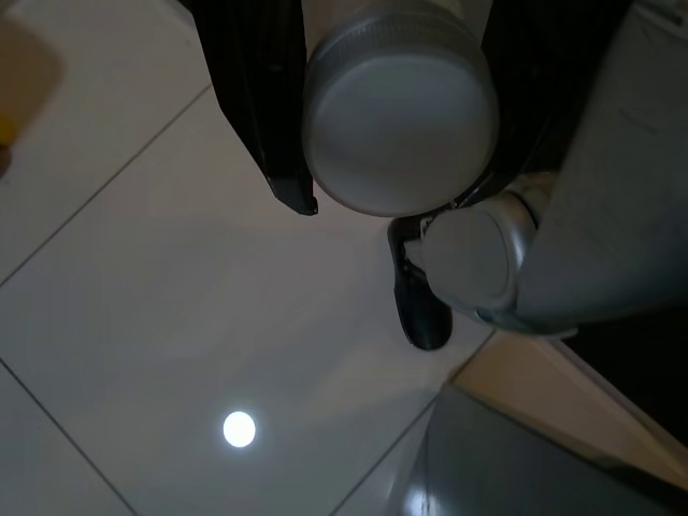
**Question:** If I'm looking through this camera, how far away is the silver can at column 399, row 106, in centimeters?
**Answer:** Around 7.6 centimeters

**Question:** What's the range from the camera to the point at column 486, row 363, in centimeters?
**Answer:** Around 57.5 centimeters

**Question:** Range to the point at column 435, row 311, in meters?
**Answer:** Around 0.562 meters

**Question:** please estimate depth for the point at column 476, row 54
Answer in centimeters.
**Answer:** Around 7.4 centimeters

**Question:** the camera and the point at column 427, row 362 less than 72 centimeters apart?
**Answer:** Yep

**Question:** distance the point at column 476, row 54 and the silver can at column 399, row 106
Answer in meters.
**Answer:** Around 0.016 meters

